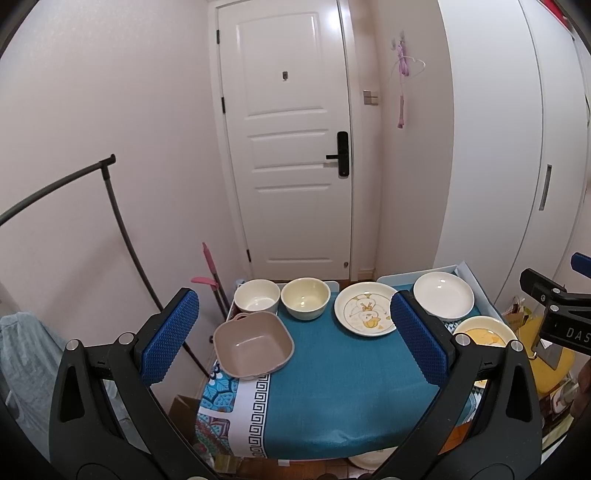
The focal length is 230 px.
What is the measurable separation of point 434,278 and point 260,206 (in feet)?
3.97

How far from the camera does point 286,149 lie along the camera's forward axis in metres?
1.33

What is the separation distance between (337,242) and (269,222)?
51.2cm

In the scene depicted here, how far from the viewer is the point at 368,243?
159.6cm

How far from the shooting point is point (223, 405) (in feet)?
1.10

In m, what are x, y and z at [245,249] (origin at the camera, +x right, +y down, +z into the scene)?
(-0.392, 0.113, 1.704)

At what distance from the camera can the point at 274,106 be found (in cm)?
119.9

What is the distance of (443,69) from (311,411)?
3.038 feet

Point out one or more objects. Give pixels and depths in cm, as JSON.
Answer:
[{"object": "cream bowl", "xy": [305, 297], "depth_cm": 59.2}, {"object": "plain white plate", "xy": [443, 301], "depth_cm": 50.0}, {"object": "white door", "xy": [288, 147], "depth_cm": 132.0}, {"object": "beige square bowl", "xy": [253, 345], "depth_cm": 48.0}, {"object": "blue cloth", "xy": [332, 369], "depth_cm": 41.3}, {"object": "duck-print plate", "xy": [365, 309], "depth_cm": 53.7}]

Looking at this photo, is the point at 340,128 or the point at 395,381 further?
the point at 340,128

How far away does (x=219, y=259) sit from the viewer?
52.99 inches

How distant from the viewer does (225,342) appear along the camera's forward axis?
1.471 ft

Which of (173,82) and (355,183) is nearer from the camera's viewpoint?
(173,82)

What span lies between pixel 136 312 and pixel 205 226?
653mm

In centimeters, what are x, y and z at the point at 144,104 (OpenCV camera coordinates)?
(-59.6, -51.3, 61.8)

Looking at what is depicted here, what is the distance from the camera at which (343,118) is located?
3.940 ft

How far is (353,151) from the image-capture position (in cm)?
129.4

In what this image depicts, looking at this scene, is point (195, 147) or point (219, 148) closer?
point (195, 147)
